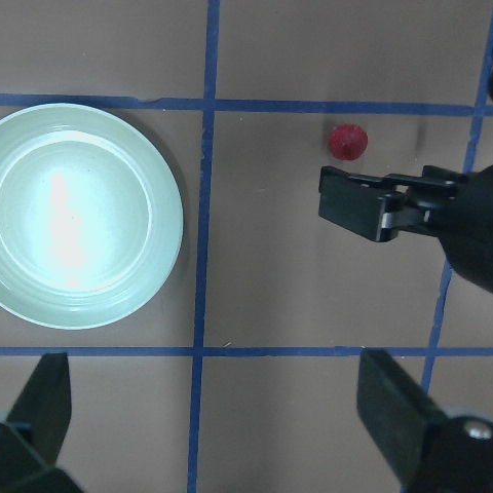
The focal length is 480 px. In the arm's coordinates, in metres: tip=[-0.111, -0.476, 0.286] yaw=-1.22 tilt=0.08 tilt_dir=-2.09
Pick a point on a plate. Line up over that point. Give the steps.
Plate: at (67, 307)
Spot straight below the gripper: (183, 209)
Gap right in the picture: about -0.108 m
Gap up in the picture: about -0.089 m
Picture right, in the arm's axes = (cos(yaw), sin(yaw)) = (cos(-1.22), sin(-1.22)) = (0.344, -0.939)
Picture up, in the arm's axes = (-sin(yaw), cos(yaw)) = (0.939, 0.344)
Move = gap right * picture right + gap up * picture up = -0.108 * (0.344, -0.939) + (-0.089) * (0.939, 0.344) = (-0.121, 0.071) m
Goal = tip + move = (-0.111, -0.476) + (-0.121, 0.071) = (-0.232, -0.405) m
Length of the move = sqrt((-0.121)^2 + 0.071^2) = 0.140 m
Lined up before moving (within 0.02 m)? 0.140 >= 0.02, so no
